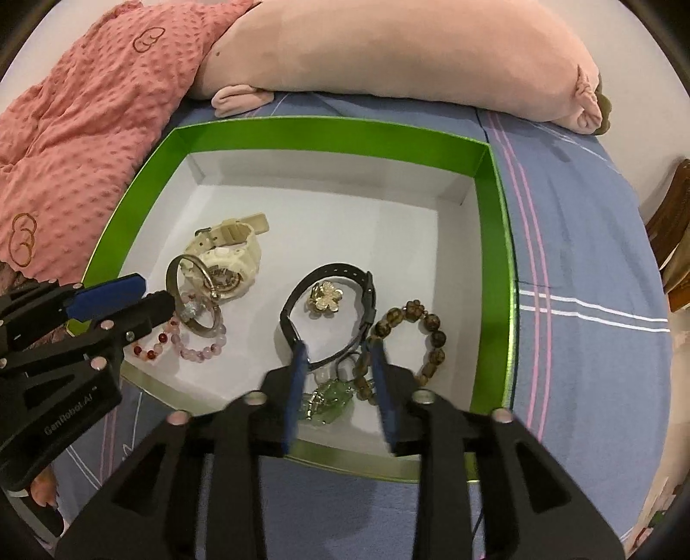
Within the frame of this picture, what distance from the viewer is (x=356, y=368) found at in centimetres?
16.4

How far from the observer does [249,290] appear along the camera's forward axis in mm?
195

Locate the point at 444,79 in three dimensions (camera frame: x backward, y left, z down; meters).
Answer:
(-0.232, -0.124, -0.243)

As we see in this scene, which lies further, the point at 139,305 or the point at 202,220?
the point at 202,220

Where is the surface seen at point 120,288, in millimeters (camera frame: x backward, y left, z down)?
(-122, 137, 4)

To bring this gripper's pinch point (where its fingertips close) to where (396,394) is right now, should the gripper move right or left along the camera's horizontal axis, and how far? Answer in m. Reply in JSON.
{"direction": "right", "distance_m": 0.017}

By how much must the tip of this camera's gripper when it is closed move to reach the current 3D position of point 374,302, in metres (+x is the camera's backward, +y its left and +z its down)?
(-0.036, -0.020, -0.023)

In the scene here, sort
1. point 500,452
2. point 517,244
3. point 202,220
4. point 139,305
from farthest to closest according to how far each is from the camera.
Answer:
point 202,220 → point 517,244 → point 139,305 → point 500,452

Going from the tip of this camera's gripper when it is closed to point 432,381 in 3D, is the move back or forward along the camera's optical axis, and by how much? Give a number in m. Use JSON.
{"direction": "forward", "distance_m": 0.028}

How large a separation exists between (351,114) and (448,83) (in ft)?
0.429

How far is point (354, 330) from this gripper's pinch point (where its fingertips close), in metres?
0.050

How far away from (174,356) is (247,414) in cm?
15.1

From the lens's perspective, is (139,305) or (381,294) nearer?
(139,305)

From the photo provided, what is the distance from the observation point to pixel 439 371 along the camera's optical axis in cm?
15.9

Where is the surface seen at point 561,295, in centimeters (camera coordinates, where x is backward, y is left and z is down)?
(-17.7, -19.8, 1.3)

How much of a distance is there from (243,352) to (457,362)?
0.147m

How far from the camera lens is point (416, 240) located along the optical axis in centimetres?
20.2

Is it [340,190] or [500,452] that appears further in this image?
[340,190]

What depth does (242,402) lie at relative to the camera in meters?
0.074

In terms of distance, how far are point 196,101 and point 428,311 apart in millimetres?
496

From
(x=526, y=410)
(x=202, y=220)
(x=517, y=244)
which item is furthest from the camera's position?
(x=202, y=220)

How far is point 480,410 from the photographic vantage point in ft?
0.348

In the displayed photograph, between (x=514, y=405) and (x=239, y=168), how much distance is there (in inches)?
12.27

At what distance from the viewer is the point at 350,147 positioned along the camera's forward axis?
18.5 cm

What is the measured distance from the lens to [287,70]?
25.8 cm

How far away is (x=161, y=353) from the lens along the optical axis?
176mm

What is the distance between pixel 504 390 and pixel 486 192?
0.126 meters
